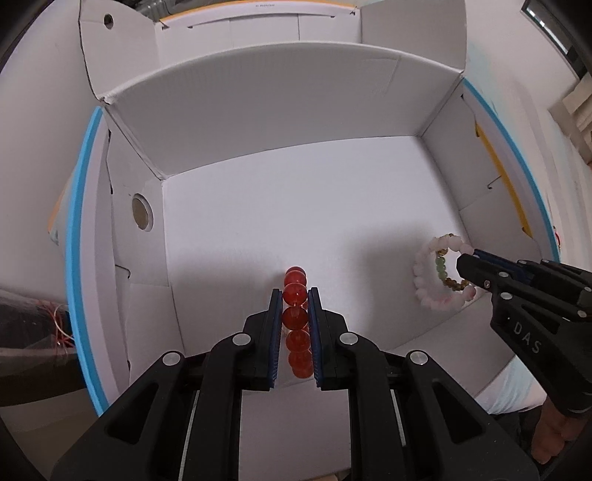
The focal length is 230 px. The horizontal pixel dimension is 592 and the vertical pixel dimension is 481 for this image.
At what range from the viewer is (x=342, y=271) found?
0.195 meters

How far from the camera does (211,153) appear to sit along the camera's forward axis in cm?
19.9

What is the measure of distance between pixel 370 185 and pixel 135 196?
219 mm

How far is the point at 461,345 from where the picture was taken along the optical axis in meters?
0.185

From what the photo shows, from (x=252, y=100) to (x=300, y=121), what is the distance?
0.178 feet

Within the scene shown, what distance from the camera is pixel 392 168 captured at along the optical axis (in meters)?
0.229

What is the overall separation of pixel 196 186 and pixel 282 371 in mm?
189

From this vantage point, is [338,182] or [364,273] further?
[338,182]

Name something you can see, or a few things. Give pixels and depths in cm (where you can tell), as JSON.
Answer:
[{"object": "red bead bracelet", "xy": [295, 318]}, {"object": "open white box", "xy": [289, 122], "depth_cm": 19.1}, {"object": "pink bracelet", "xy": [421, 289]}]

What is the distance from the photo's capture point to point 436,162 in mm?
238

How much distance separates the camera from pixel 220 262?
190 mm

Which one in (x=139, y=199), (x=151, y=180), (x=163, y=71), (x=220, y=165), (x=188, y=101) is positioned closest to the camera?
(x=163, y=71)

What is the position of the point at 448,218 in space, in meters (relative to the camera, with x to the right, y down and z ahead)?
(0.178, -0.029, 0.218)

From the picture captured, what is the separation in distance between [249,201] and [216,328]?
0.387ft

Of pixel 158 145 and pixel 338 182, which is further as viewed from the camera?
pixel 338 182

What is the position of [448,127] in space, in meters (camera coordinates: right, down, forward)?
(0.182, -0.136, 0.196)

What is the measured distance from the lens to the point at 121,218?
12.2 centimetres

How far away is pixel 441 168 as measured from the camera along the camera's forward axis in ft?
0.766
